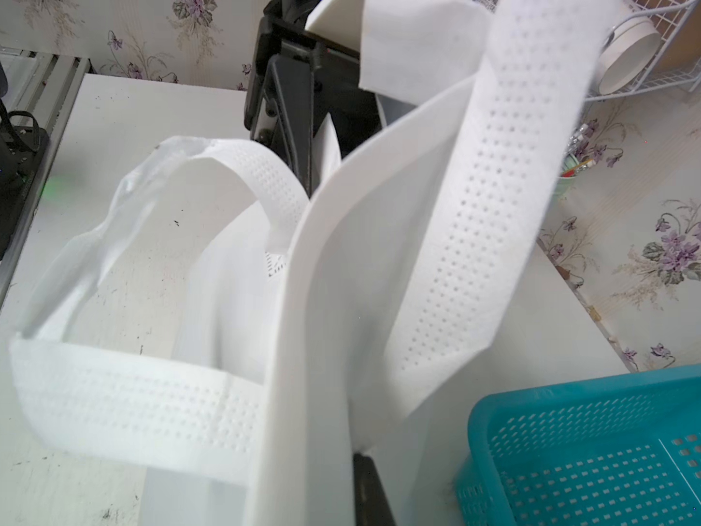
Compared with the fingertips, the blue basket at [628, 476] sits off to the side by thirty centimetres right.
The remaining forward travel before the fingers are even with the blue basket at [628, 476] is seventeen centimetres.
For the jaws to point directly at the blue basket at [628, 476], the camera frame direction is down.
